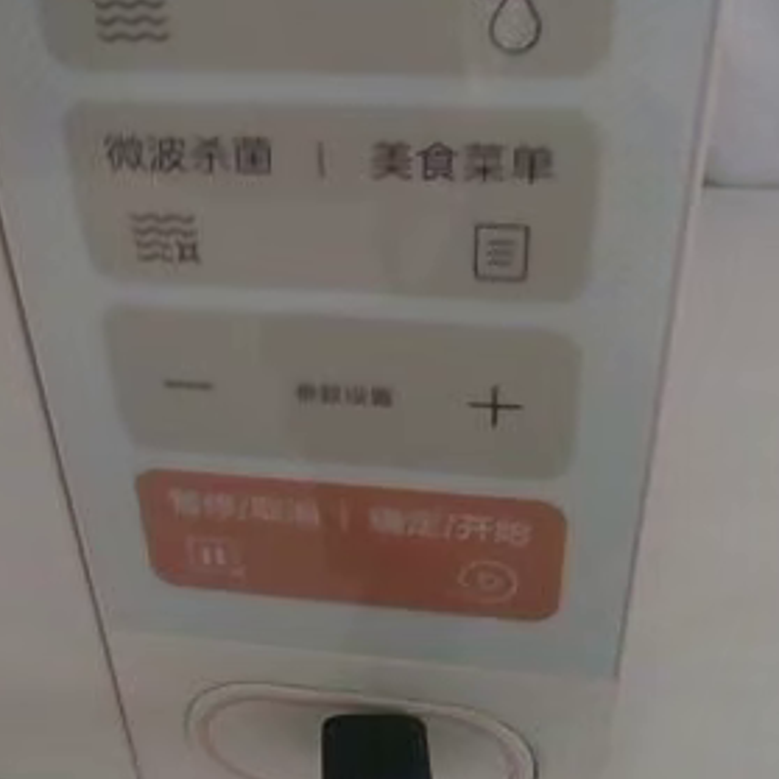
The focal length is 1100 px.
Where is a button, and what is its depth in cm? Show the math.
Location: (247, 386)
Edge pixels: (115, 378), (575, 407)
Span in pixels = √((575 − 115)² + (407 − 378)²) = 461 px
Actual span ≈ 5.7 cm
Distance from the camera = focal length × actual span / span in pixels = 1100 × 5.7 / 461 = 13.6 cm
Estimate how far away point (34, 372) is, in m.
0.14
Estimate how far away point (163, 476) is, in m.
0.15
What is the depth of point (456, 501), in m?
0.14
